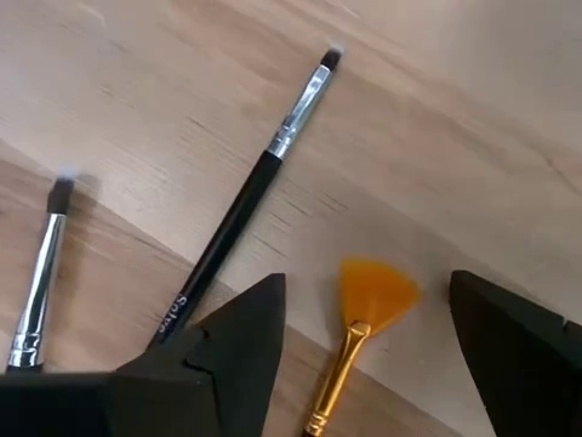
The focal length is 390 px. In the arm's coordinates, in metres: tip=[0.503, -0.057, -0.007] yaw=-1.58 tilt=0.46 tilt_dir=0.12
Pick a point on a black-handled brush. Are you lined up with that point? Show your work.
Black-handled brush: at (239, 208)
Spot straight below the gripper: (375, 285)
Offset right in the picture ~ -0.035 m
Offset up in the picture ~ 0.020 m
Picture right, in the arm's axes = (cos(yaw), sin(yaw)) = (cos(-1.58), sin(-1.58)) = (-0.009, -1.000)
Picture up, in the arm's axes = (-sin(yaw), cos(yaw)) = (1.000, -0.009)
Move = offset right * picture right + offset up * picture up = -0.035 * (-0.009, -1.000) + 0.020 * (1.000, -0.009) = (0.020, 0.035) m
Goal = tip + move = (0.503, -0.057) + (0.020, 0.035) = (0.523, -0.022) m
Length of the move = sqrt(0.020**2 + 0.035**2) = 0.040 m
Lined up (within 0.02 m)? 0.040 >= 0.02, so no
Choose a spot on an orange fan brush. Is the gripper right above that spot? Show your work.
Orange fan brush: at (359, 318)
Spot straight below the gripper: (375, 285)
Offset right in the picture ~ -0.004 m
Offset up in the picture ~ -0.008 m
Picture right, in the arm's axes = (cos(yaw), sin(yaw)) = (cos(-1.58), sin(-1.58)) = (-0.009, -1.000)
Picture up, in the arm's axes = (-sin(yaw), cos(yaw)) = (1.000, -0.009)
Move = offset right * picture right + offset up * picture up = -0.004 * (-0.009, -1.000) + (-0.008) * (1.000, -0.009) = (-0.008, 0.004) m
Goal = tip + move = (0.503, -0.057) + (-0.008, 0.004) = (0.495, -0.053) m
Length of the move = sqrt((-0.008)**2 + 0.004**2) = 0.009 m
Lined up (within 0.02 m)? 0.009 < 0.02, so yes
